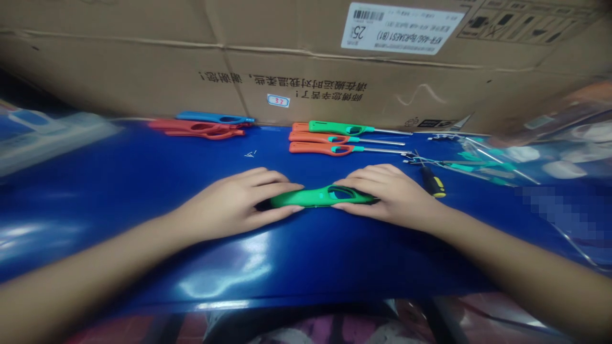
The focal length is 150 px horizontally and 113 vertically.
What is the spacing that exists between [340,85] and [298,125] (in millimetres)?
130

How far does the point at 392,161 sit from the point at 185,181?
16.50 inches

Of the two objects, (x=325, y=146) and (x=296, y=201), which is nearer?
(x=296, y=201)

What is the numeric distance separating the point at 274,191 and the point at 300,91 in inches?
10.05

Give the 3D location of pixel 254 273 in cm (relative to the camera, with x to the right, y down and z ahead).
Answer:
(-8.1, 19.3, 22.1)

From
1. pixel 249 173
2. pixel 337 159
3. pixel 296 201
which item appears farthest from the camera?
pixel 337 159

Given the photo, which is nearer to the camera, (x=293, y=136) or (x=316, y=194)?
(x=316, y=194)

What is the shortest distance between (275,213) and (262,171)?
2.89 inches

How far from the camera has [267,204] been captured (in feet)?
0.72

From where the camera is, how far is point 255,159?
0.30 meters

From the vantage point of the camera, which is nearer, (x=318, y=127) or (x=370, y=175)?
(x=370, y=175)

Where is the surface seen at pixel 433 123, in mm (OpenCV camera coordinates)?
(305, -160, 382)

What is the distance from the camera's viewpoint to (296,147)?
30.6 cm

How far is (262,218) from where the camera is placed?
180mm

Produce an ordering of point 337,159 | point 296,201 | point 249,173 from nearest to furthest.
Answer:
point 249,173 → point 296,201 → point 337,159

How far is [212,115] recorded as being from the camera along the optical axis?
1.042 ft

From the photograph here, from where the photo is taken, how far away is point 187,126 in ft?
0.96

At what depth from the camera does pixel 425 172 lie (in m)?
0.30

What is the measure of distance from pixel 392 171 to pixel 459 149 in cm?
31.9

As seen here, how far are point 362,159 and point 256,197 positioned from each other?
9.43 inches

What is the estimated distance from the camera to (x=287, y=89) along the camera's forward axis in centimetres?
28.3

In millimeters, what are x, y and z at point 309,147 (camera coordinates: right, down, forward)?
(-3, -65, 309)

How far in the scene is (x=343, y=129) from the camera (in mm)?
347
